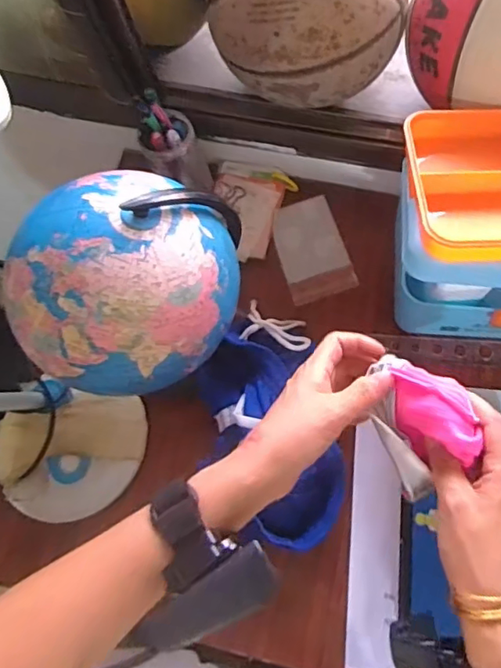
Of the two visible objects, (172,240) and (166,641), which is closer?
(166,641)

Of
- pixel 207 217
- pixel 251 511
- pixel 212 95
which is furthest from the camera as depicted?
pixel 212 95

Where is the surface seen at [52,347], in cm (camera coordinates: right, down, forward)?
(-13.3, 0.5, 40.0)

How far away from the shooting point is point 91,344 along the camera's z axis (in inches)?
15.43

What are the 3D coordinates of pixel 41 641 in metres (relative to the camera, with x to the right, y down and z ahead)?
(-0.109, 0.161, 0.340)

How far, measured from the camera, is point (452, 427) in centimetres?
35.1

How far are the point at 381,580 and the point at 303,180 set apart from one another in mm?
434

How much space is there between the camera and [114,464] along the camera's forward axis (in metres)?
0.59

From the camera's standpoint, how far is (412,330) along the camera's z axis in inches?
22.96

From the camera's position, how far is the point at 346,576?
1.834ft

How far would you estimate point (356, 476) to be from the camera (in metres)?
0.57

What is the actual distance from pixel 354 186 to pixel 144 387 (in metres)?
0.35

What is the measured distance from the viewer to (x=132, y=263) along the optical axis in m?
0.38

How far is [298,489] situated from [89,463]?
0.683 ft

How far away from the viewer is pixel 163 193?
0.40 meters

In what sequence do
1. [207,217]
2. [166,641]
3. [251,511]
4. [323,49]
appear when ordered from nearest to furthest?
[166,641] < [251,511] < [207,217] < [323,49]

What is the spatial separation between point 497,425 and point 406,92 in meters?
0.44

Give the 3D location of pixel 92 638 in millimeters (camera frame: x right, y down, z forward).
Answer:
(-85, 167, 352)

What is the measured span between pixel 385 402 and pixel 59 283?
0.24 meters

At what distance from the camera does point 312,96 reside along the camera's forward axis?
0.53 m

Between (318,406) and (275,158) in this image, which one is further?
(275,158)

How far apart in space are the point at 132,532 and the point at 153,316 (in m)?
0.13
